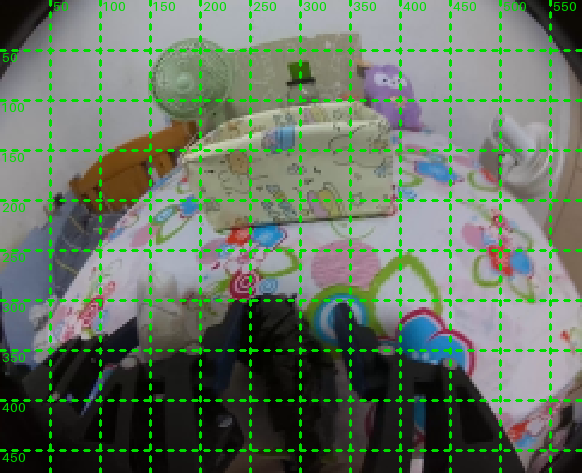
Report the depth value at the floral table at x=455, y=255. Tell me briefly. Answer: 15.8 centimetres, roughly.
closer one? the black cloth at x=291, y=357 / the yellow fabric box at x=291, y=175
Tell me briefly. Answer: Closer: the black cloth
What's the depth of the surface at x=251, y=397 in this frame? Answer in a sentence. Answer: It's roughly 11.4 centimetres from the lens.
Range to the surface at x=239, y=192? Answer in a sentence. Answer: It's roughly 20.4 centimetres from the lens.
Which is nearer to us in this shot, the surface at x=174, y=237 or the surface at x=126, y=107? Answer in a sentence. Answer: The closer one is the surface at x=174, y=237.
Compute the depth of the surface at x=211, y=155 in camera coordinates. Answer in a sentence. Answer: It's about 17.5 centimetres away.
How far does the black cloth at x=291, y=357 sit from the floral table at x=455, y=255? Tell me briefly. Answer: About 16.3 centimetres apart.
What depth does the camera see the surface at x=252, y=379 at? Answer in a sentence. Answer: Its depth is about 12.3 centimetres.
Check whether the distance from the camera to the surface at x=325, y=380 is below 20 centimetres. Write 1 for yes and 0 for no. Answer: 1
